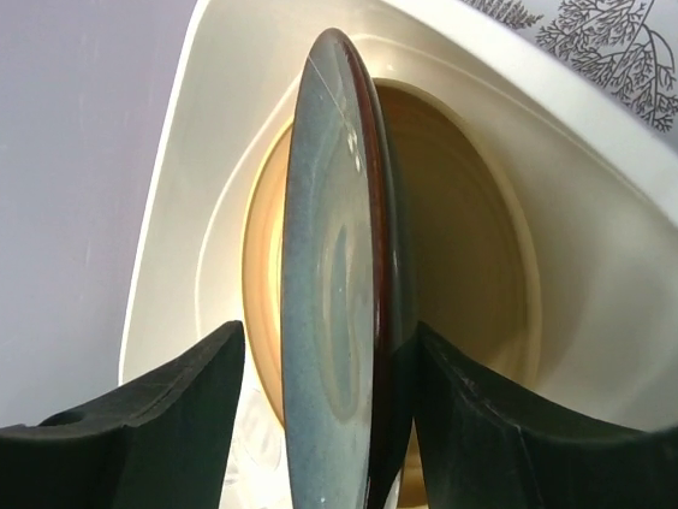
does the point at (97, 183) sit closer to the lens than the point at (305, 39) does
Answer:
No
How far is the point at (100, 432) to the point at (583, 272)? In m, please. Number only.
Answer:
0.16
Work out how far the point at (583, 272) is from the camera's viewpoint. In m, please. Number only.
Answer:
0.17
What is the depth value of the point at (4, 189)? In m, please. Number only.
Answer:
0.27
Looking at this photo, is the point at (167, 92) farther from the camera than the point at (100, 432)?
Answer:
Yes
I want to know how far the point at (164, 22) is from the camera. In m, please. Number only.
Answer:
0.26
